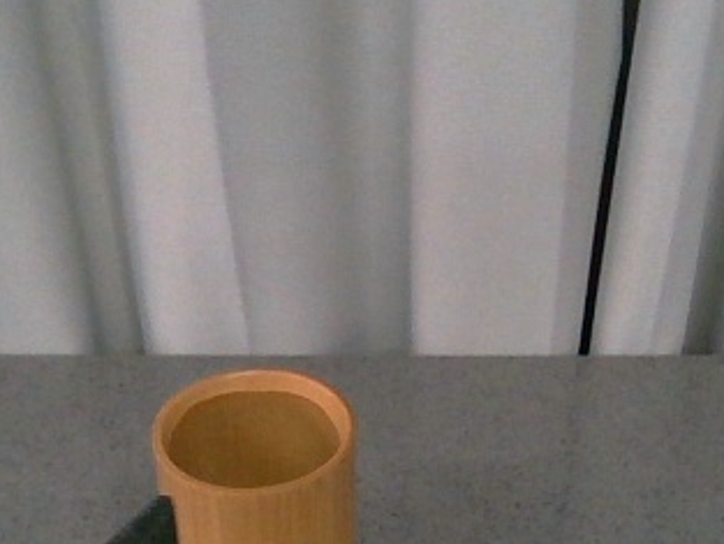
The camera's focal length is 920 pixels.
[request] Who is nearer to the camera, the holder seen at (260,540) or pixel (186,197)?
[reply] holder seen at (260,540)
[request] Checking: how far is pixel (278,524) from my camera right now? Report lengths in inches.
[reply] 13
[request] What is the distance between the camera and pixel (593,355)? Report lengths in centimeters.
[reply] 66
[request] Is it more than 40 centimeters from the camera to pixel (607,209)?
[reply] Yes
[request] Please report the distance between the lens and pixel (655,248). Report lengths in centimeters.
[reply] 62
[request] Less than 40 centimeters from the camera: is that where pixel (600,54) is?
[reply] No
